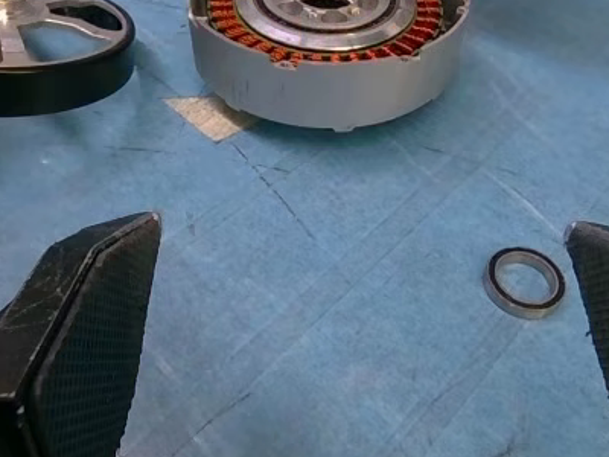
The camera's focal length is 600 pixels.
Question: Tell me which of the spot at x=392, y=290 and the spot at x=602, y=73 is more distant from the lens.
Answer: the spot at x=602, y=73

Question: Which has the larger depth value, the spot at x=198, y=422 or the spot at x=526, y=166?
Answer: the spot at x=526, y=166

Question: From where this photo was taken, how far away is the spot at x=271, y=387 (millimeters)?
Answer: ~140 mm

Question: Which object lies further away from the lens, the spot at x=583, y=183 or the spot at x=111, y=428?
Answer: the spot at x=583, y=183

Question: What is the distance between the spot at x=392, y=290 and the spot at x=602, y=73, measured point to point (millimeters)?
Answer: ~128 mm

